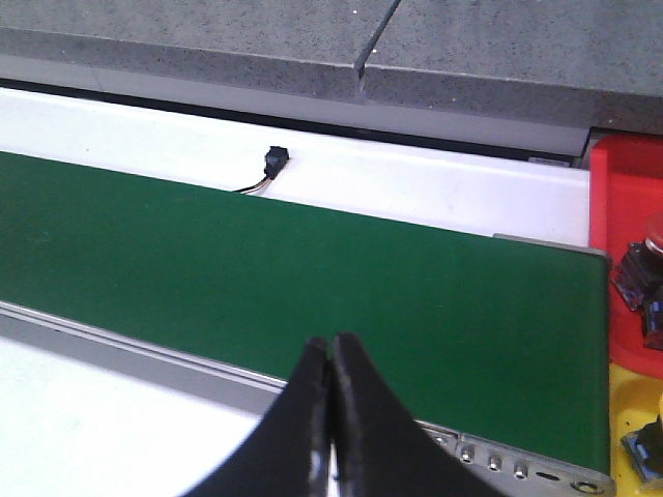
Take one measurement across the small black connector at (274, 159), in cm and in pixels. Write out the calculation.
Actual size ≈ 3.8 cm
Edge pixels: (265, 175), (283, 147)
Size in the image = √((283 − 265)² + (175 − 147)²) = 33 px
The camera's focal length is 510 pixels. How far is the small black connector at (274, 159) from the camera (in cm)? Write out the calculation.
Distance = focal length × actual size / size in the image = 510 × 3.8 / 33 = 58.7 cm
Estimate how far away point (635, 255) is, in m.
0.384
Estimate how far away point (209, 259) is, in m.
0.386
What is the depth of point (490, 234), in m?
0.467
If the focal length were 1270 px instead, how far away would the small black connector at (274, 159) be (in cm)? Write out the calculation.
Distance = focal length × actual size / size in the image = 1270 × 3.8 / 33 = 146.2 cm
